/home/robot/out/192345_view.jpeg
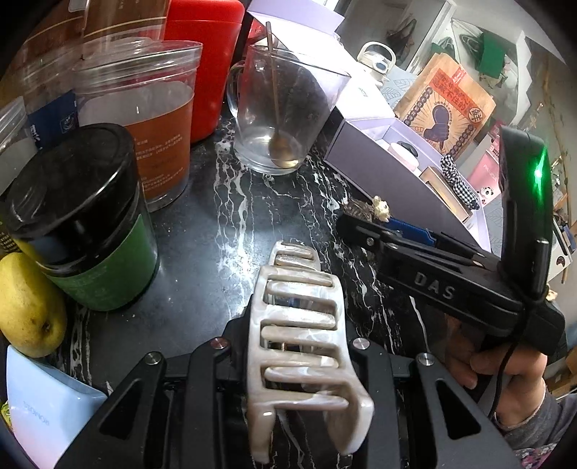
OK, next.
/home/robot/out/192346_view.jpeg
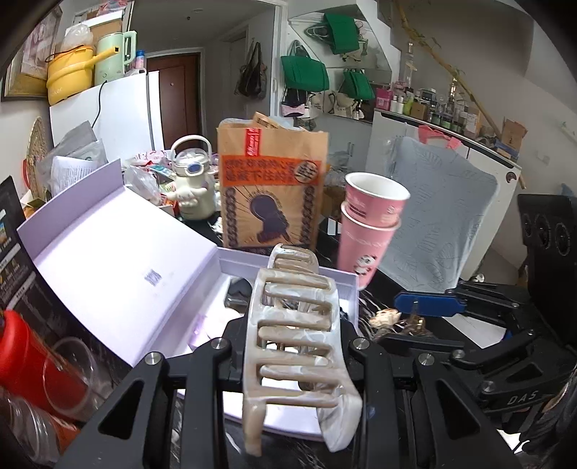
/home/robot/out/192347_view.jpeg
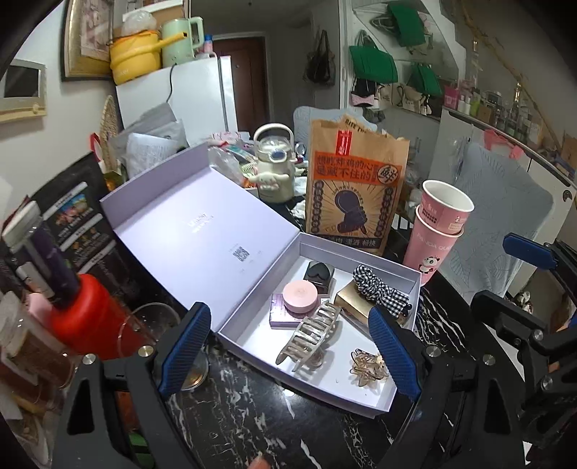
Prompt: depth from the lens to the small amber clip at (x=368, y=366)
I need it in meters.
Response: Maybe 0.231 m.

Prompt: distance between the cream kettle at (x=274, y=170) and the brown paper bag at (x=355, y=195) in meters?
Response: roughly 0.222 m

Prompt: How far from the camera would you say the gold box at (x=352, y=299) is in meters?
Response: 0.292 m.

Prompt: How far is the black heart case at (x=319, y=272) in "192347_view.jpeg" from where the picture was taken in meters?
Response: 0.337 m from the camera.

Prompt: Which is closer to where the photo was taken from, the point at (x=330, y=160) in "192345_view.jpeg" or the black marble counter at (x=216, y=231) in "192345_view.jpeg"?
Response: The black marble counter at (x=216, y=231) in "192345_view.jpeg" is nearer the lens.

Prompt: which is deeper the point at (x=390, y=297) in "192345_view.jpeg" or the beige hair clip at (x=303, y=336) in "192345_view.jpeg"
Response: Farther: the point at (x=390, y=297) in "192345_view.jpeg"

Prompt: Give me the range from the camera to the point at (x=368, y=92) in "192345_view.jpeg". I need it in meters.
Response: Roughly 0.265 m from the viewpoint.

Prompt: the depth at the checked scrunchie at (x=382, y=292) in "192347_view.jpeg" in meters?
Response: That's 0.275 m.

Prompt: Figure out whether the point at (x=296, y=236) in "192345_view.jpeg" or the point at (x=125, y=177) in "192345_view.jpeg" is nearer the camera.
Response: It's the point at (x=125, y=177) in "192345_view.jpeg".

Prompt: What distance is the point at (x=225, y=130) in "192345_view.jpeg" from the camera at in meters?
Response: 0.221 m from the camera.

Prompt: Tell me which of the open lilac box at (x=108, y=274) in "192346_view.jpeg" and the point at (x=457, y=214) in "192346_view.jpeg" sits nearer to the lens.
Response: That's the open lilac box at (x=108, y=274) in "192346_view.jpeg".

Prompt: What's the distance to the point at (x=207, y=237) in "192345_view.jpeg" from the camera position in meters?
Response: 0.143 m, roughly.

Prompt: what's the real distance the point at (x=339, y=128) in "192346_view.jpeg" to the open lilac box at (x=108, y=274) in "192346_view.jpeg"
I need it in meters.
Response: Somewhere around 2.325 m.

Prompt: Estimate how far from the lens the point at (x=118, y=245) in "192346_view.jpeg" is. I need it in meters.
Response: Depth: 0.241 m.

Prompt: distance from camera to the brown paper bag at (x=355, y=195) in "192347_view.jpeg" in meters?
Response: 0.332 m.

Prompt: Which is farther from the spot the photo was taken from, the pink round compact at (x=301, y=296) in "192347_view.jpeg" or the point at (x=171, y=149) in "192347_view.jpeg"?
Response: That's the point at (x=171, y=149) in "192347_view.jpeg".

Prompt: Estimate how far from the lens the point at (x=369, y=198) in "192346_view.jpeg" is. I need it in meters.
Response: The point at (x=369, y=198) in "192346_view.jpeg" sits about 0.246 m away.

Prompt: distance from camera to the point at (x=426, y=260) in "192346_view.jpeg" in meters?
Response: That's 0.705 m.

